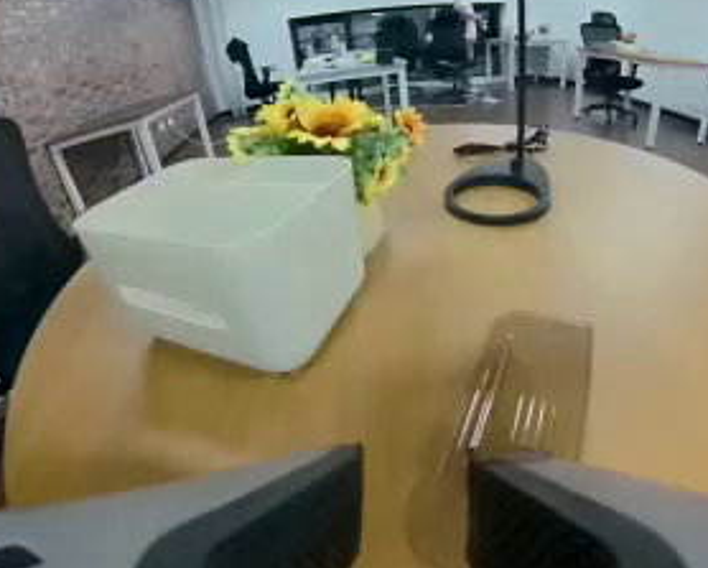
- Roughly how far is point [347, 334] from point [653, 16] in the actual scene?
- 480.9 cm
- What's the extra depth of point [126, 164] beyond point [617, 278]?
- 297.1 cm
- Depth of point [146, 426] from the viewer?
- 26.3 cm
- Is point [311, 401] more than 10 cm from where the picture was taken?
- Yes
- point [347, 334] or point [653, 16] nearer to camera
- Point [347, 334]
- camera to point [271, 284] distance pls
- 24.4 cm
